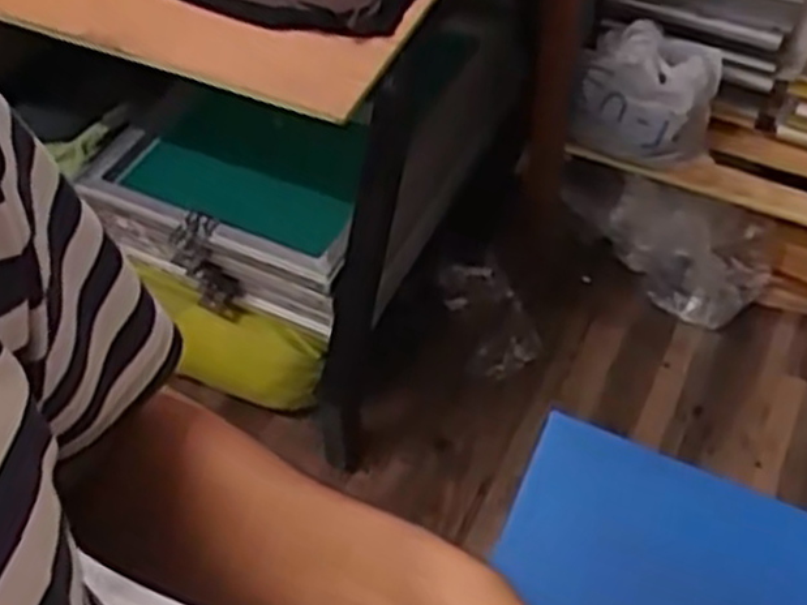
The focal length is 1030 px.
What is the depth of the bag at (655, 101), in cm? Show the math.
Edges: (653, 22), (619, 159)
True size: about 22.6 cm
Size in pixels = sqrt((653 - 619)^2 + (159 - 22)^2) = 141 px
Depth = focal length * true size / size in pixels = 1030 * 22.6 / 141 = 165.1 cm
